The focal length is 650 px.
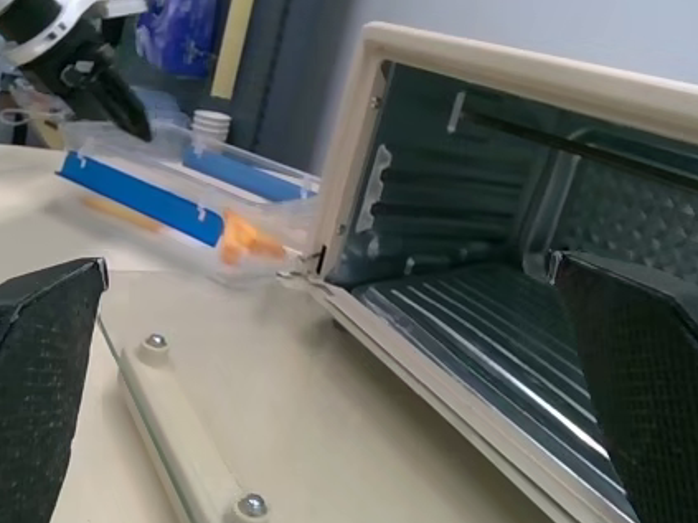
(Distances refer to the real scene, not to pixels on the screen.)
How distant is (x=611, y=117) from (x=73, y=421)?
0.835 ft

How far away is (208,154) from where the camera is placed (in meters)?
0.563

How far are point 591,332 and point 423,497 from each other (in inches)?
8.81

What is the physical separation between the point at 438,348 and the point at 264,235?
21.8 cm

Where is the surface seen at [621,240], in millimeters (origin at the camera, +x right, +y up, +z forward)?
(195, 16, 481)

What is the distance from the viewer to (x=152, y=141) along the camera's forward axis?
0.552 m

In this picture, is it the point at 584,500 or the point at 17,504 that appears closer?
the point at 17,504

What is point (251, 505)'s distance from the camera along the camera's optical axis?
0.225m

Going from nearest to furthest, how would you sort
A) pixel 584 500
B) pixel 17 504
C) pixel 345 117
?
pixel 17 504
pixel 584 500
pixel 345 117

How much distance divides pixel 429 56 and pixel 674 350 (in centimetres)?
28.6

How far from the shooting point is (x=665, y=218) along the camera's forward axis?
0.453 meters

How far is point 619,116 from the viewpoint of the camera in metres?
0.272

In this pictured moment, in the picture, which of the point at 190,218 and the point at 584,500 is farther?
the point at 190,218

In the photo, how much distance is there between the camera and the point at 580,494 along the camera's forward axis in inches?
10.40

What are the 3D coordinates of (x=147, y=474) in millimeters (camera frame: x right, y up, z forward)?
(-83, -88, 270)

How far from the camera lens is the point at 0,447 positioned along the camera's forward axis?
0.218ft

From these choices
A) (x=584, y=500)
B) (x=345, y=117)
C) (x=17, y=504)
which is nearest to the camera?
(x=17, y=504)

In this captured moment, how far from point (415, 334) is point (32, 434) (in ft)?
0.999

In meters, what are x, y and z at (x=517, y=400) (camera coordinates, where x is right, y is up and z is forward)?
(0.082, -0.067, 0.329)

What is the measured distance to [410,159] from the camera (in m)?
0.417

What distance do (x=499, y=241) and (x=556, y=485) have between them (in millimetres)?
264

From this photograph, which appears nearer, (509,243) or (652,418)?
(652,418)

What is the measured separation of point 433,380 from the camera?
329 mm
